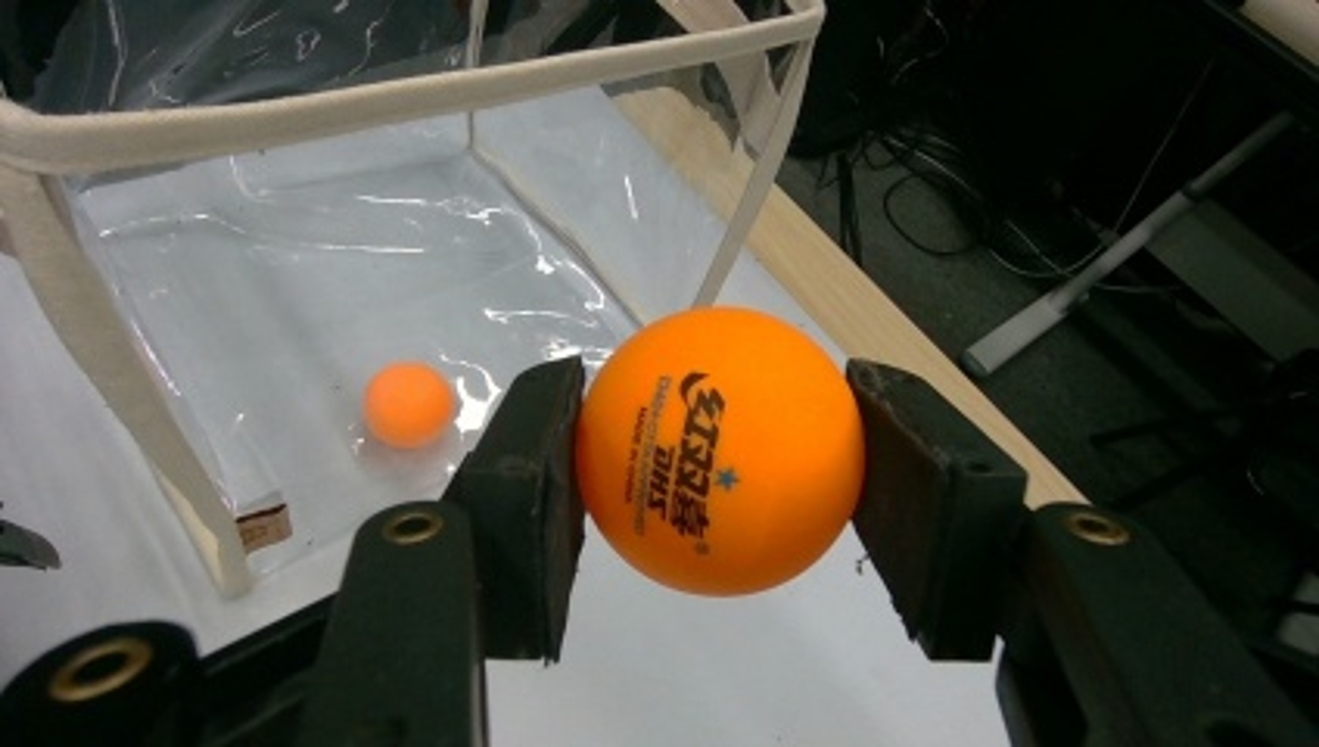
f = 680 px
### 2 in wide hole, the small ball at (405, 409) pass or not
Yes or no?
yes

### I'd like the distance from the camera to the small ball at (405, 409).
around 30.0 cm

